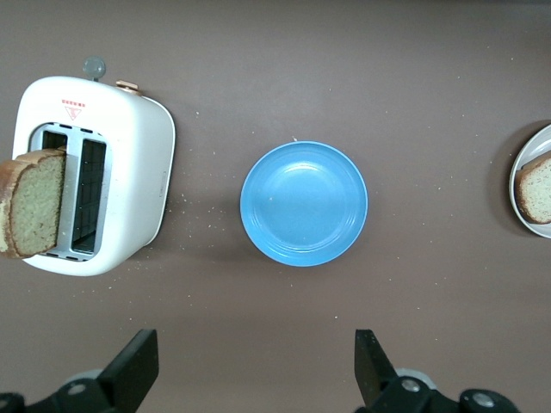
So how far away from us is the spot at (363,377) in this picture?
[A] 29.2 cm
[B] 63.6 cm
[C] 13.4 cm
C
Could you estimate how far the spot at (89,398) is from the camera?
[A] 9.8 cm
[B] 2.9 cm
[C] 1.6 cm
[D] 5.4 cm
A
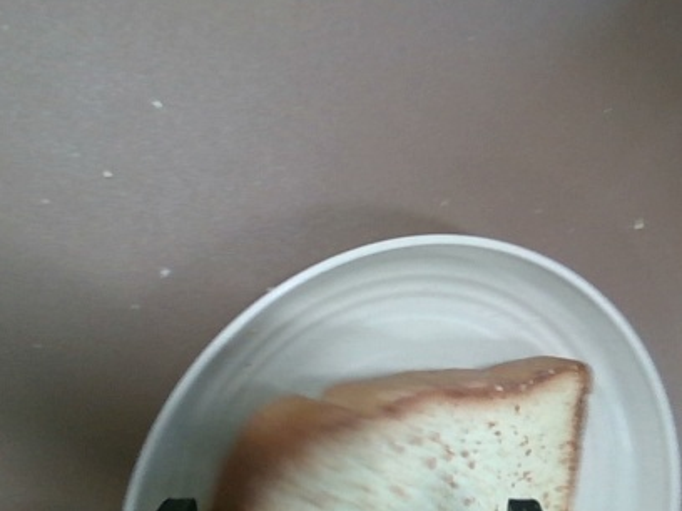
So how far away from us is the spot at (560,232) in this picture?
[A] 10.9 cm
[B] 16.5 cm
[C] 24.9 cm
[D] 37.6 cm
C
Could you estimate how far the spot at (570,304) is from the camera?
[A] 131.0 cm
[B] 73.0 cm
[C] 40.6 cm
[D] 22.6 cm
D
